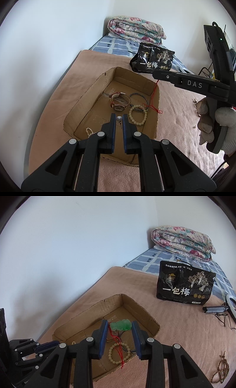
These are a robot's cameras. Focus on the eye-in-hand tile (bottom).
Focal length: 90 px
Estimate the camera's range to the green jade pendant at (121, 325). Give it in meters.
0.122m

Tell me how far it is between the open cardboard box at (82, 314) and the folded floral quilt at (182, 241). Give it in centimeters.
103.3cm

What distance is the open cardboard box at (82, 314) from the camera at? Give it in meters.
0.248m

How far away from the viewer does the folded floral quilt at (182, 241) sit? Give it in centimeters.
60.6cm

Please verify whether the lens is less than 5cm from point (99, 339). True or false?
false

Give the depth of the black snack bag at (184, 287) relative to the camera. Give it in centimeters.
26.1cm

